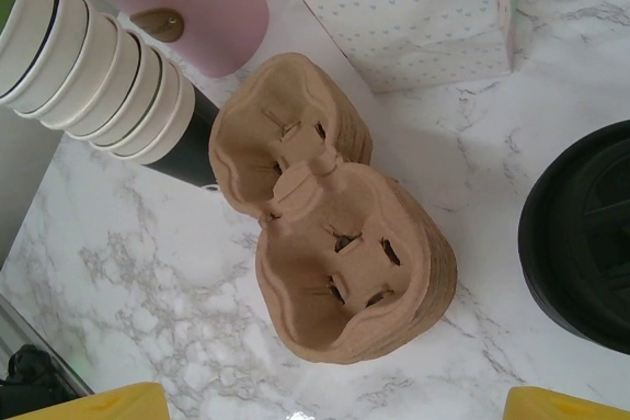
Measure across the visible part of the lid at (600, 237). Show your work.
Actual span ≈ 8.0 cm
Edge pixels: (600, 129), (600, 343)
Apparent span = 343 - 129 = 214 px
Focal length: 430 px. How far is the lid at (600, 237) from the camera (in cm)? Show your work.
Depth = focal length · actual span / apparent span = 430 · 8.0 / 214 = 16.1 cm
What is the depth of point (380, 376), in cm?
30.6
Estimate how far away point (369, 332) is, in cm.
22.4
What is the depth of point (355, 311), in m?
0.278
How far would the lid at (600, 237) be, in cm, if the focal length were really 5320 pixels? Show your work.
Depth = focal length · actual span / apparent span = 5320 · 8.0 / 214 = 198.9 cm
